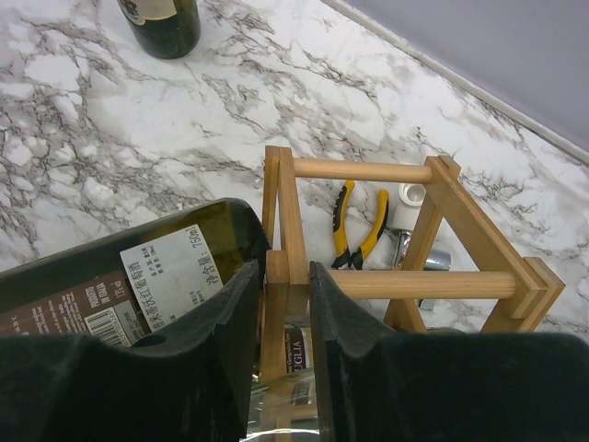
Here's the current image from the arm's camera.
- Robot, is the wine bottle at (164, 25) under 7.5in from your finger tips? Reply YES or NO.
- NO.
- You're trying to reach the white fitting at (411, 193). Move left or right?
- Compared with the jaws, the white fitting at (411, 193) is off to the right.
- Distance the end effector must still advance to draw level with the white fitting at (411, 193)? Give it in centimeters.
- The approach-axis offset between the TCP and the white fitting at (411, 193) is 18.2cm.
